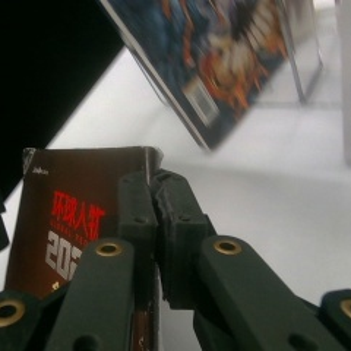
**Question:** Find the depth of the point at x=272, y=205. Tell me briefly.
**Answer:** About 0.25 meters.

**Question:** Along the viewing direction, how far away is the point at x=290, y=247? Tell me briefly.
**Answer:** 0.23 meters.

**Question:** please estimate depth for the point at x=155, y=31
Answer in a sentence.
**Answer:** That's 0.24 meters.

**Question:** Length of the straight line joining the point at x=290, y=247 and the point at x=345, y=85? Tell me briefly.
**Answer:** ~0.11 meters

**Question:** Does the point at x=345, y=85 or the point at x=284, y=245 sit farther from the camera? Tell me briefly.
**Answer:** Probably the point at x=284, y=245.

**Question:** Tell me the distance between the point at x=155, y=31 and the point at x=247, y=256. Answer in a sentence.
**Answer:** I get 0.21 meters.

